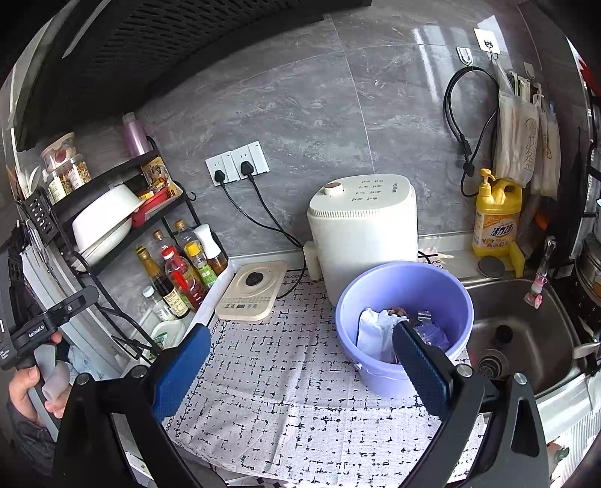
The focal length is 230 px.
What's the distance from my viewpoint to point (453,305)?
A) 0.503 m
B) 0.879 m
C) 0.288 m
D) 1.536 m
C)
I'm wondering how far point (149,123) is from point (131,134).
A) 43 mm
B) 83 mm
B)
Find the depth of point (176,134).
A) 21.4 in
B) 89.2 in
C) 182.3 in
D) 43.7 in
A)
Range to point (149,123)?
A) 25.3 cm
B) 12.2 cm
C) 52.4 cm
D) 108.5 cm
C)
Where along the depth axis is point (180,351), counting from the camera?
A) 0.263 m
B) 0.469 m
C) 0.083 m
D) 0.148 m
C)
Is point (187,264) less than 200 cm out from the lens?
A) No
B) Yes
B)
